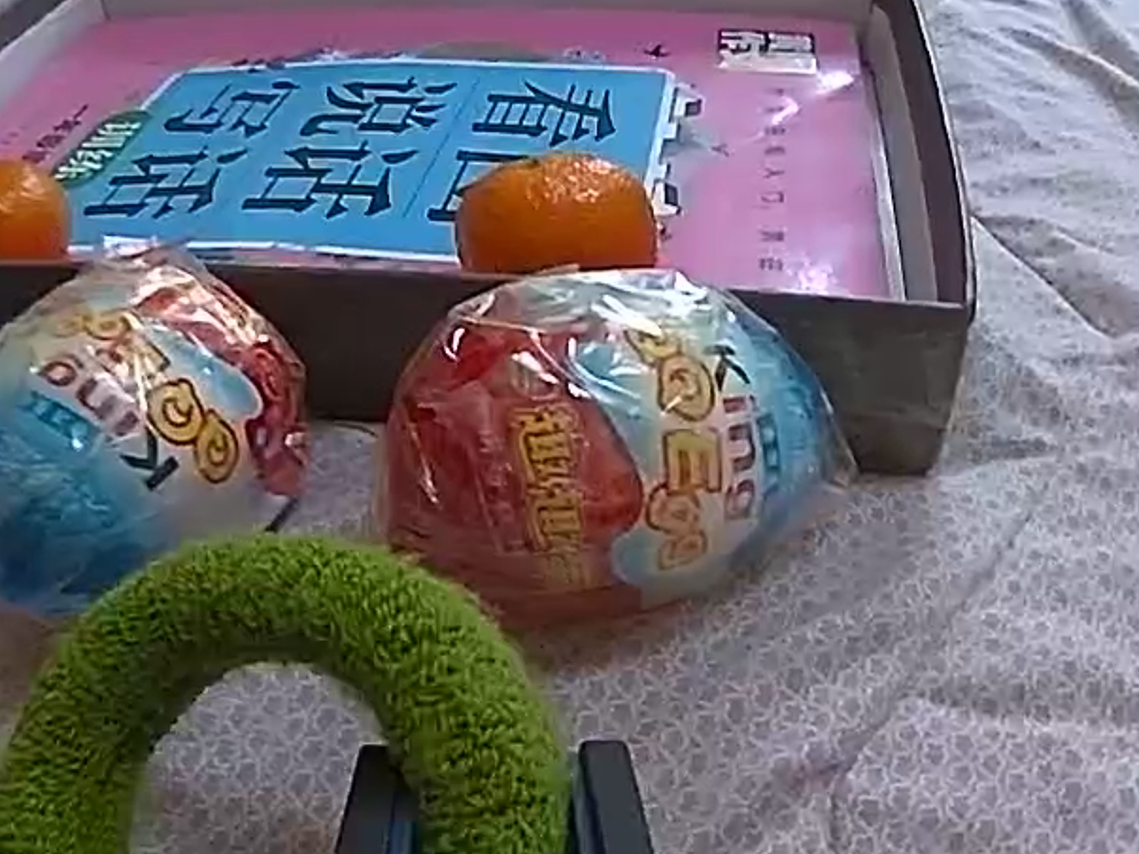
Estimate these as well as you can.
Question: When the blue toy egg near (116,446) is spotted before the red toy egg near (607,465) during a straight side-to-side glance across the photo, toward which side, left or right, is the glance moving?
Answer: right

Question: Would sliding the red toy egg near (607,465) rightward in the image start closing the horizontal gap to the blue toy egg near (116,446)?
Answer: no

